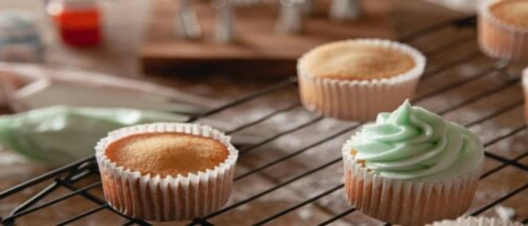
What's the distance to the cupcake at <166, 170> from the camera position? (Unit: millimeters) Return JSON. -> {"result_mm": 820}
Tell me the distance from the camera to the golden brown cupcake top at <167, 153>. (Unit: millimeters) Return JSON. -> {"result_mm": 830}
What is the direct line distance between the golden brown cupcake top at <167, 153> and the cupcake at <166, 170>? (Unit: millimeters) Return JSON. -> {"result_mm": 13}
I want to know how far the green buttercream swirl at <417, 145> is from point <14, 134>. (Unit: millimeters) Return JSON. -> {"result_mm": 239}
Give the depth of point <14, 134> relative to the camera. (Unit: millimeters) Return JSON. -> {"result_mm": 931}
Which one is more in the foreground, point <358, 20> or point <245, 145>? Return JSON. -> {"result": "point <245, 145>"}
